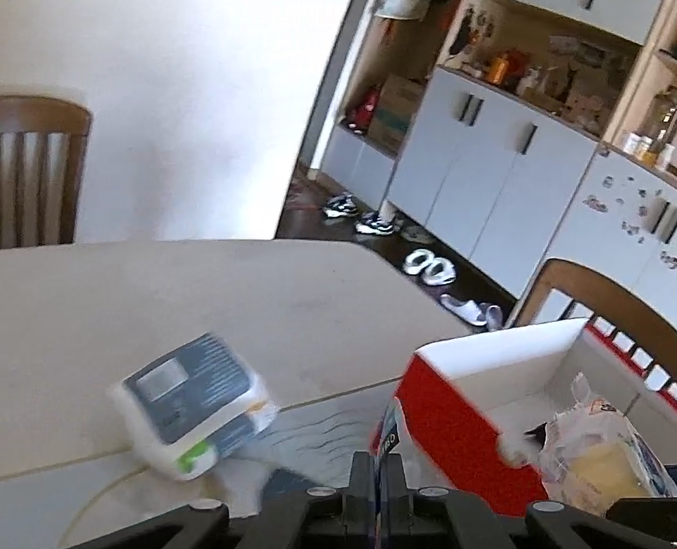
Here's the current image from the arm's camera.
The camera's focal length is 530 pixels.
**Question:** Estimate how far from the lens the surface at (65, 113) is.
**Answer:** Roughly 96.7 centimetres

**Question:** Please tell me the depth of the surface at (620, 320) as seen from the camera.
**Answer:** Roughly 96.0 centimetres

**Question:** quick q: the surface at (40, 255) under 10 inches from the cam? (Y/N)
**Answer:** N

